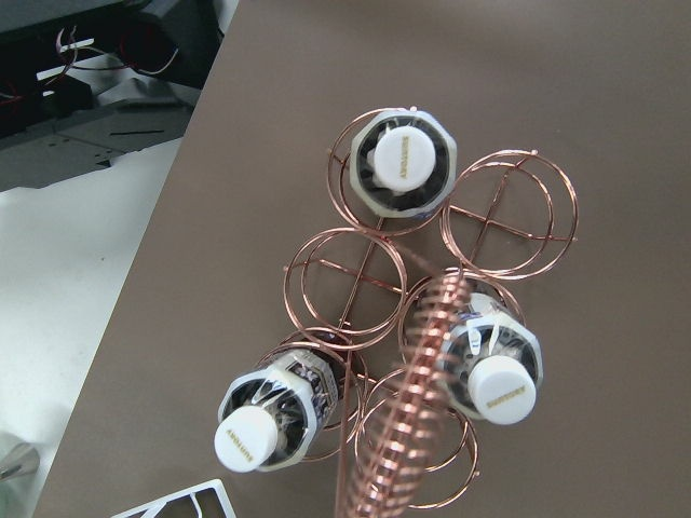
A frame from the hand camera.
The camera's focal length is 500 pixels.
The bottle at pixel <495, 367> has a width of 5.6 cm.
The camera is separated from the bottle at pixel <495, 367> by 27.2 cm.
